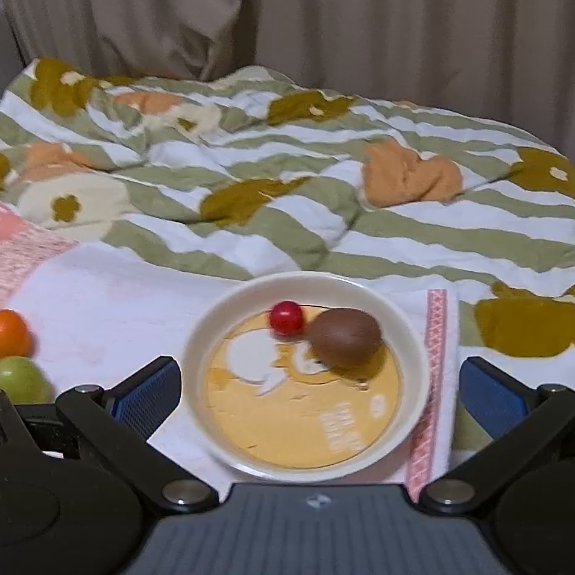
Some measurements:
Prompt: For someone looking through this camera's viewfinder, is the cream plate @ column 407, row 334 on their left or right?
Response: right

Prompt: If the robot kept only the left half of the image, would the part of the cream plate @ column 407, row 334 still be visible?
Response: no

